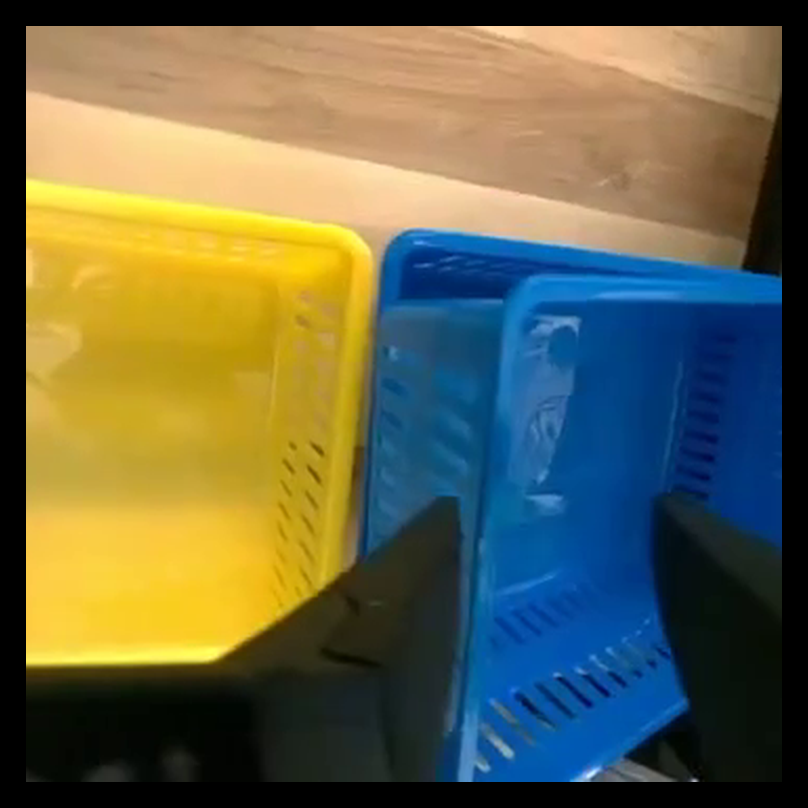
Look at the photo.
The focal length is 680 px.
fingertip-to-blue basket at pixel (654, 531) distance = 15 mm
